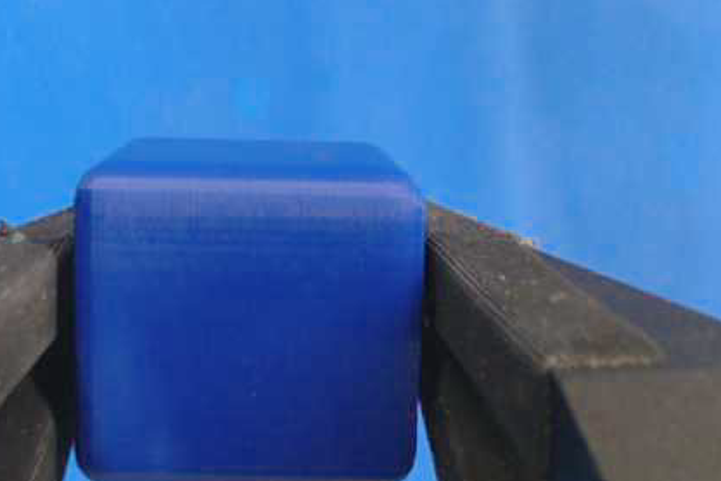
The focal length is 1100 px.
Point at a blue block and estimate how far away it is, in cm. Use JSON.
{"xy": [248, 310], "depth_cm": 13.1}
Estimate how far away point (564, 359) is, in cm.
9.7
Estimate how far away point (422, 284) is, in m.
0.131
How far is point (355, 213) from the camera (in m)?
0.129
